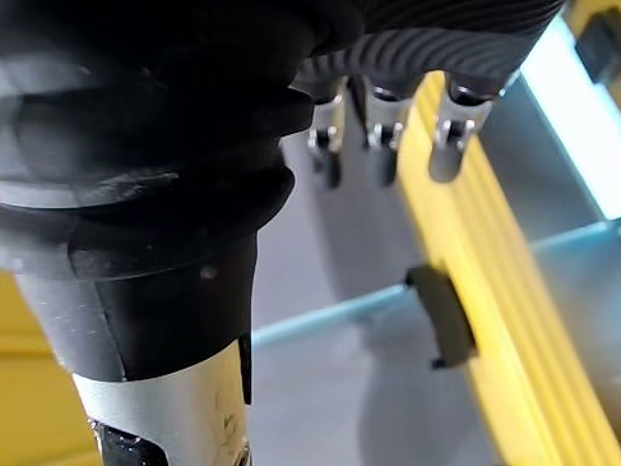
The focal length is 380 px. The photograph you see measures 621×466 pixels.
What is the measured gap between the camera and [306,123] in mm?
68

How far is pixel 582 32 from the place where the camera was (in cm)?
70.9

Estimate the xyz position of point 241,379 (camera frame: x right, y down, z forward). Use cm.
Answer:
(-1.3, 2.8, 7.6)

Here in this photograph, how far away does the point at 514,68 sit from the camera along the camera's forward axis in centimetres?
9.5

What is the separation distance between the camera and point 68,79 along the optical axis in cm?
4.4

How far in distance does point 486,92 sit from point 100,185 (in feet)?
0.373

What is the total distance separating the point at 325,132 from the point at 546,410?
291 millimetres

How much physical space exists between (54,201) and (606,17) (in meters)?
0.894

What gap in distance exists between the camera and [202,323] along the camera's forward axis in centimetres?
6.3

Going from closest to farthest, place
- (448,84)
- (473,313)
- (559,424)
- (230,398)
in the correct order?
(230,398) < (448,84) < (559,424) < (473,313)

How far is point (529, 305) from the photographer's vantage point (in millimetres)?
327

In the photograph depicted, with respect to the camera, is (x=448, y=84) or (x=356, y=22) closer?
(x=356, y=22)

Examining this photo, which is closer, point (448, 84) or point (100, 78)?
point (100, 78)

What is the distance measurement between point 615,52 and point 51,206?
2.867ft

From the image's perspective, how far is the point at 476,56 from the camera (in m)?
0.090

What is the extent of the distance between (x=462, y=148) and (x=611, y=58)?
0.737m

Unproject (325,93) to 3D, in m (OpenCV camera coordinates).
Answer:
(0.005, -0.047, 0.129)

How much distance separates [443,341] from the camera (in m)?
0.478

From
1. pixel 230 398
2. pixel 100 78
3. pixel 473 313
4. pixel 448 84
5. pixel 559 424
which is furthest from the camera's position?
pixel 473 313

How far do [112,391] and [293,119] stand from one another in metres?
0.053

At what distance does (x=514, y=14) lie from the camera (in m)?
0.075

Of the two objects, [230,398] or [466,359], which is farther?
[466,359]

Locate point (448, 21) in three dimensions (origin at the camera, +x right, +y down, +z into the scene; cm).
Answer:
(2.9, -4.4, 7.8)
